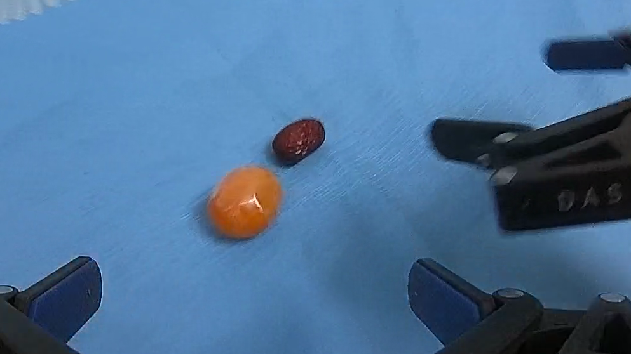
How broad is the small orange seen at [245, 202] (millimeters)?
42 mm.
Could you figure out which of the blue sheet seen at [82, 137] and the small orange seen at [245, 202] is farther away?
The blue sheet.
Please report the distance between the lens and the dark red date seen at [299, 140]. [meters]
0.262 m.
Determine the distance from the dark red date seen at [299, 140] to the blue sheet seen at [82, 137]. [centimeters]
13.4 cm.
